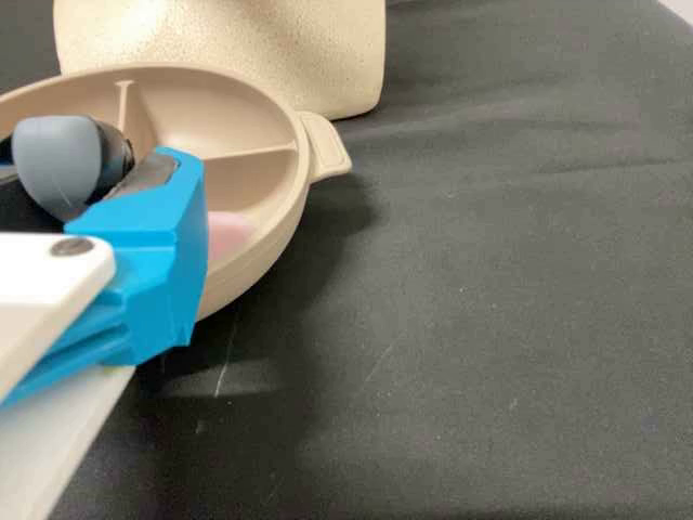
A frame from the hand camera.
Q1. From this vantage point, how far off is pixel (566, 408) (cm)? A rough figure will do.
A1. Roughly 18 cm from the viewpoint.

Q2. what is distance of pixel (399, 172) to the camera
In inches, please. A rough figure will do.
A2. Depth: 11 in.

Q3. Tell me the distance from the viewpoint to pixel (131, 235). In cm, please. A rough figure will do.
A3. It's about 7 cm away.

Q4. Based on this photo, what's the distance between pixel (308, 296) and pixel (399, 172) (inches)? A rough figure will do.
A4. They're about 4 in apart.

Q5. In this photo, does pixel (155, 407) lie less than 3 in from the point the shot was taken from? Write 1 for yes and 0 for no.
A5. 0

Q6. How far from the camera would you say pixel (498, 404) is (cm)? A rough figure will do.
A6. 18 cm or so.

